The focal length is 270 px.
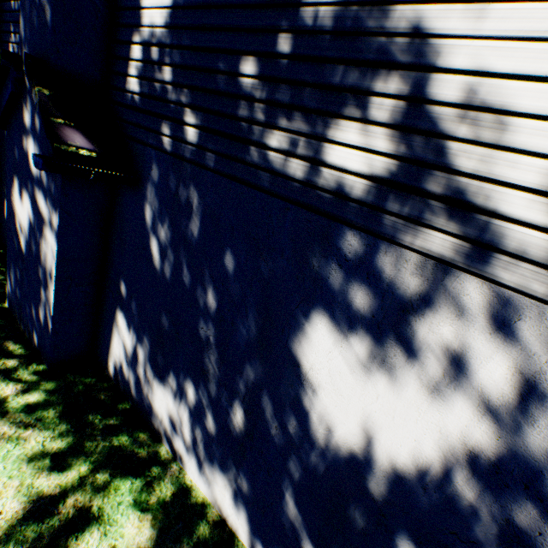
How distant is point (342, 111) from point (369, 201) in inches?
26.4

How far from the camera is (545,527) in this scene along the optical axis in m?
1.54

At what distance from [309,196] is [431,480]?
2169 mm

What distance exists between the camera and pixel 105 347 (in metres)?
4.32

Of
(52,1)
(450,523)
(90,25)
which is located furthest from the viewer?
(90,25)

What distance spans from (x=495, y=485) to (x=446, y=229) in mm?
1578

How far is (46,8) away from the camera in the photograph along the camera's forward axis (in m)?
2.98

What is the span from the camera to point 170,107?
292cm

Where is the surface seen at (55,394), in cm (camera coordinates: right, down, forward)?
(-304, 167, 381)

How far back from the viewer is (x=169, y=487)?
323cm

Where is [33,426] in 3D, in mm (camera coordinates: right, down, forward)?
(-2941, 1872, 3355)

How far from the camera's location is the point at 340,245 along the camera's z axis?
2.04 m

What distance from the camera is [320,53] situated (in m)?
1.98

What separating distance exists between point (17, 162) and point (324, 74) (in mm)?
4540

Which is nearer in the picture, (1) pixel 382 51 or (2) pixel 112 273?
(1) pixel 382 51

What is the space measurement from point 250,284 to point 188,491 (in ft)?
8.86

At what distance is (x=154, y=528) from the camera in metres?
2.85

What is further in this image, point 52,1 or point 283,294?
point 52,1

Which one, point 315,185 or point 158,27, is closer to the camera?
point 315,185

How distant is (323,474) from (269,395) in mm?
771

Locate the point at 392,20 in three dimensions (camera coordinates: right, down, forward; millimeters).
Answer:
(739, -1582, 1707)

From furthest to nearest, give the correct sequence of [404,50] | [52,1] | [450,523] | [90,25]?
[90,25] > [52,1] > [450,523] > [404,50]

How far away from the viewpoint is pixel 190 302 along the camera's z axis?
10.0 feet
